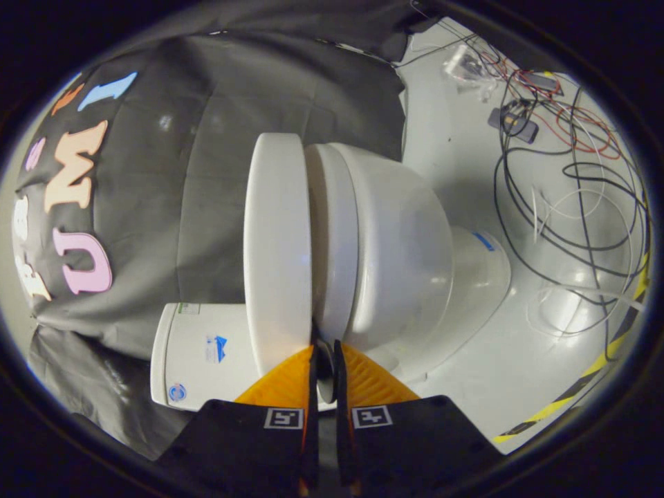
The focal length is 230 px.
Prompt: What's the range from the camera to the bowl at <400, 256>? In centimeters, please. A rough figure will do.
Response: About 15 cm.

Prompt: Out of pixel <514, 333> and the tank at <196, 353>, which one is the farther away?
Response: The tank at <196, 353> is the more distant one.

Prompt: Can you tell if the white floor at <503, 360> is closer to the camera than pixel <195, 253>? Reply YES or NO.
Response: YES.

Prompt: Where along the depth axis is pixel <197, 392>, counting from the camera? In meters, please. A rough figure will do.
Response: It's about 0.30 m away.

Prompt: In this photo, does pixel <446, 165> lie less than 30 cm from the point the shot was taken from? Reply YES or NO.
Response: NO.

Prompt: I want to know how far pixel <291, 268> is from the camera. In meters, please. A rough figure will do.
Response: It's 0.12 m away.

